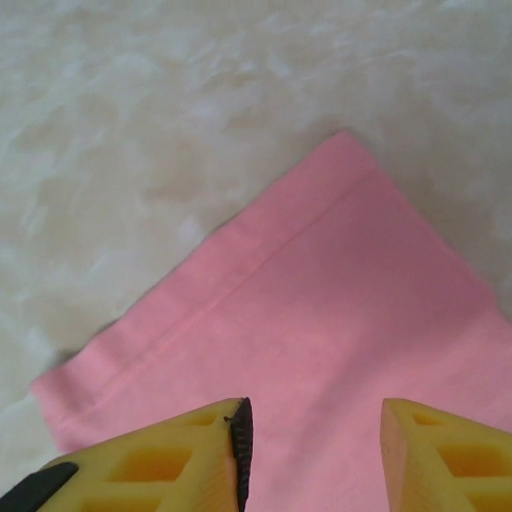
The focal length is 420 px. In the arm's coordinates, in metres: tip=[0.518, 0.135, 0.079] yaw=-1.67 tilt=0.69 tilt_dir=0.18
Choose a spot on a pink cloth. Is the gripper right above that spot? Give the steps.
Pink cloth: pixel (325, 304)
Going straight down, the gripper lands at: (353, 390)
Gap right in the image ≈ -0.010 m
Gap up in the image ≈ 0.032 m
Image right, in the arm's axes = (cos(yaw), sin(yaw)) = (cos(-1.67), sin(-1.67)) = (-0.099, -0.995)
Image up, in the arm's axes = (-sin(yaw), cos(yaw)) = (0.995, -0.099)
Move = gap right × image right + gap up × image up = -0.010 × (-0.099, -0.995) + 0.032 × (0.995, -0.099) = (0.033, 0.007) m
Target = tip + move = (0.518, 0.135) + (0.033, 0.007) = (0.551, 0.142) m
Length of the move = √(0.033² + 0.007²) = 0.034 m
Lined up (within 0.02 m)? 0.034 ≥ 0.02, so no
